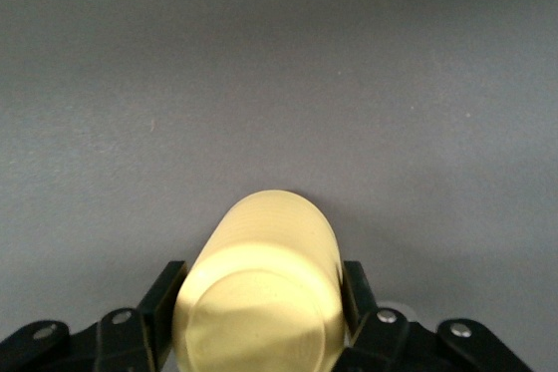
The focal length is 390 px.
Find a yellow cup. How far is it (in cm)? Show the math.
Location: (257, 316)
Opposite edges: (181, 288), (339, 288)
Span in pixels = 339 − 181 = 158 px
Actual span ≈ 5.3 cm
Distance = focal length × actual span ÷ span in pixels = 390 × 5.3 ÷ 158 = 13.1 cm
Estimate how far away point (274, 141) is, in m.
0.218
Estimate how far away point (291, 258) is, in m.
0.129
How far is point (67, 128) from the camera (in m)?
0.222
